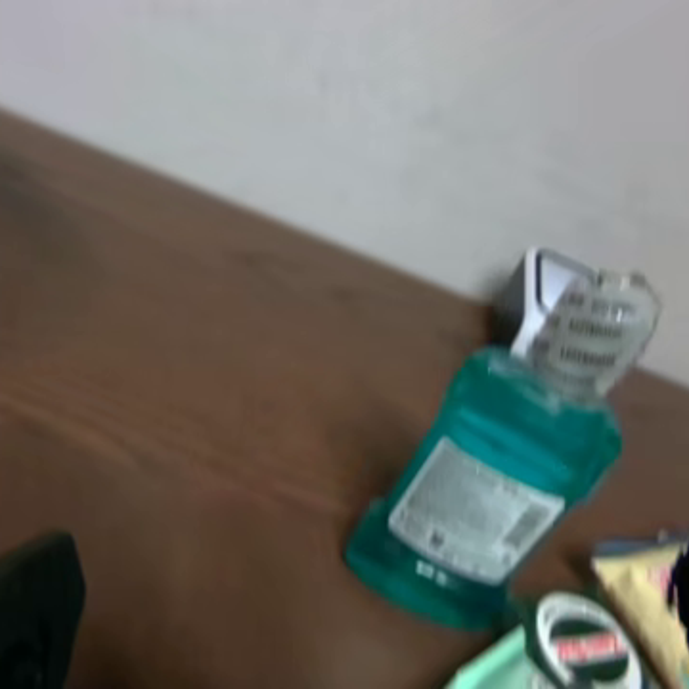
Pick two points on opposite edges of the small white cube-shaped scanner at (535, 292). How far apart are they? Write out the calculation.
Physical size ≈ 10.2 cm
Endpoints: (493, 341), (567, 257)
Size in pixels = √((567 − 493)² + (341 − 257)²) = 112 px
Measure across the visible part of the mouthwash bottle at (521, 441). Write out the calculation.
Physical size ≈ 7.1 cm
Endpoints: (447, 392), (592, 489)
Size in pixels = √((592 − 447)² + (489 − 392)²) = 174 px
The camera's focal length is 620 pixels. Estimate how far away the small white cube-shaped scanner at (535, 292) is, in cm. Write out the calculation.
Depth = focal length × physical size / size in pixels = 620 × 10.2 / 112 = 56.5 cm
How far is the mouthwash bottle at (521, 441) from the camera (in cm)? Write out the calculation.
Depth = focal length × physical size / size in pixels = 620 × 7.1 / 174 = 25.3 cm
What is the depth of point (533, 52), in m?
0.528
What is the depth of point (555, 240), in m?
0.613
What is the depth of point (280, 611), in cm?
26.9
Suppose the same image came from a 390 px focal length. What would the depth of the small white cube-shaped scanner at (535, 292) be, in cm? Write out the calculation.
Depth = focal length × physical size / size in pixels = 390 × 10.2 / 112 = 35.5 cm
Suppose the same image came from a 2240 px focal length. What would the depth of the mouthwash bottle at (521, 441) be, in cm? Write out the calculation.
Depth = focal length × physical size / size in pixels = 2240 × 7.1 / 174 = 91.4 cm
